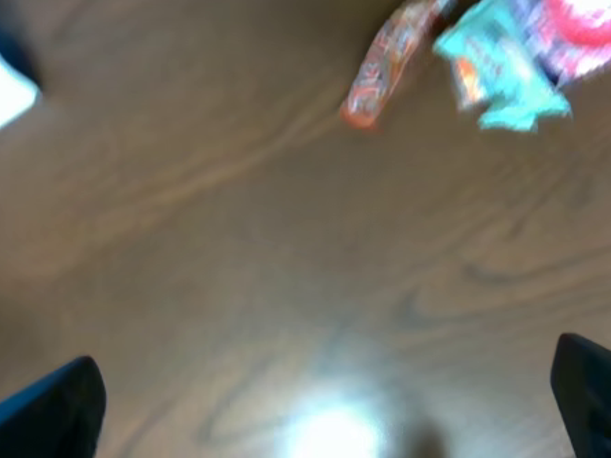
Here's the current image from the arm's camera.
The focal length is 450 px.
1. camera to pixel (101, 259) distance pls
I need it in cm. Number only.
48.6
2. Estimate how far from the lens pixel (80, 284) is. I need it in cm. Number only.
48.8
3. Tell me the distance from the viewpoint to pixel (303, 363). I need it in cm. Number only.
44.2
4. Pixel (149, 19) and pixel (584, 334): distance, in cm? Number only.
55.4
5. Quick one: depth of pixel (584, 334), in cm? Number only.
40.3
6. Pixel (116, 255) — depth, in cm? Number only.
48.4
